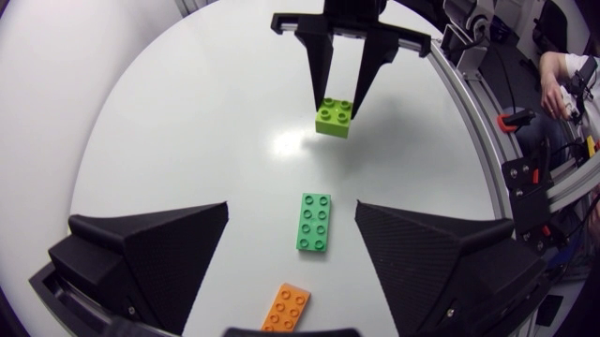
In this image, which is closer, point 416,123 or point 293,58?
point 416,123

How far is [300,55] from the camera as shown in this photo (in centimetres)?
37.5

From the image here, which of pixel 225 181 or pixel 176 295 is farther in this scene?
pixel 225 181

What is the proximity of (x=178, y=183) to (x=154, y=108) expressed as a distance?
21.0cm

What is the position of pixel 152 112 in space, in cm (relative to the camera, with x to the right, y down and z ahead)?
(-28.9, -8.3, 37.6)

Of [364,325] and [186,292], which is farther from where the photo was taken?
[364,325]

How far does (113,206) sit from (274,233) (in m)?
0.314

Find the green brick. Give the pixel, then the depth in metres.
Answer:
(314,223), 0.218 metres

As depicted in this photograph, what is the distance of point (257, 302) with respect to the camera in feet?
0.653

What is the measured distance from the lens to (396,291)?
0.061 metres

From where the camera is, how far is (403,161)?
9.89 inches

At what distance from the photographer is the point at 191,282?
6.9 cm

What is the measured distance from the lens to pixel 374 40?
158 mm

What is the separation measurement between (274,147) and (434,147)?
0.229 m

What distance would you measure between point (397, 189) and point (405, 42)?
0.556 feet

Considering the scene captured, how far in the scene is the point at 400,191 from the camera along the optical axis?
0.770 feet

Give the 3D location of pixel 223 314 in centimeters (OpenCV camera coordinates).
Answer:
(-8.1, 19.7, 19.4)

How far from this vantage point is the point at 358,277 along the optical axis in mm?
198
